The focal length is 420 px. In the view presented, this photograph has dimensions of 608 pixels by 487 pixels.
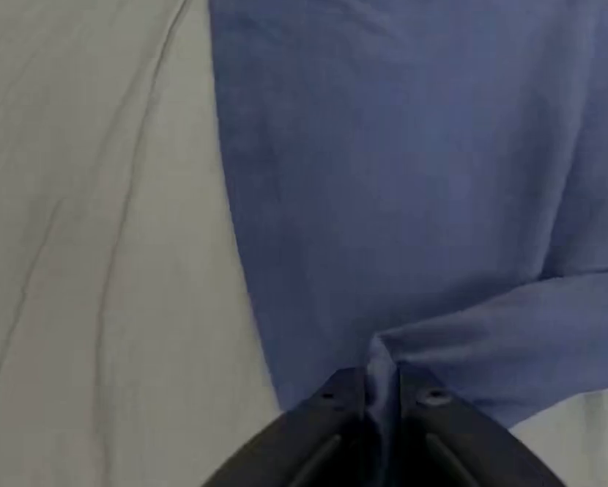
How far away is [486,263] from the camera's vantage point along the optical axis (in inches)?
6.10

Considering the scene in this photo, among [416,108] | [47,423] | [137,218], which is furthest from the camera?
[416,108]

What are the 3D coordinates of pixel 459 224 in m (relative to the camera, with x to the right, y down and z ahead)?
(0.062, -0.007, 0.160)

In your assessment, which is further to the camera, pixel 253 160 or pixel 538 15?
pixel 538 15

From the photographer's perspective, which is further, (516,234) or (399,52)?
(399,52)

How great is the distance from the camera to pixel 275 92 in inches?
6.93

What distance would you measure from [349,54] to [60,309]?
0.166 meters

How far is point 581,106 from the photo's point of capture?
180 millimetres

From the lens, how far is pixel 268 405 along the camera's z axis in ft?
0.425

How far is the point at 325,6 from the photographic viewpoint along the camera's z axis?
0.655 ft

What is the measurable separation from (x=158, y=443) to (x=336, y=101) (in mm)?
150

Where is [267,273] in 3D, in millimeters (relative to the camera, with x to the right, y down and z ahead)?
(-13, 11, 148)

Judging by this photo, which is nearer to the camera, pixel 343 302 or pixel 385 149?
pixel 343 302

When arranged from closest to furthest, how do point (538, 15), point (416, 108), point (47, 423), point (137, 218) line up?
point (47, 423) < point (137, 218) < point (416, 108) < point (538, 15)

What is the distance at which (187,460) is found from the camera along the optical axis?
0.120 meters

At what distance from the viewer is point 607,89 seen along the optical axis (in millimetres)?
188

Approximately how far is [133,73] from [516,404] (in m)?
0.216

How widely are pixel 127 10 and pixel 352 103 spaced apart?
140 millimetres

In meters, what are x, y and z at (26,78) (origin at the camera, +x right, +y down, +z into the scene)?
(-0.147, -0.078, 0.176)

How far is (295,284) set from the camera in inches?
5.81

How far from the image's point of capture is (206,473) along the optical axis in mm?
119

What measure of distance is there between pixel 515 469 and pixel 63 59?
241 mm

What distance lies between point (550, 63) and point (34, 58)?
0.286 meters
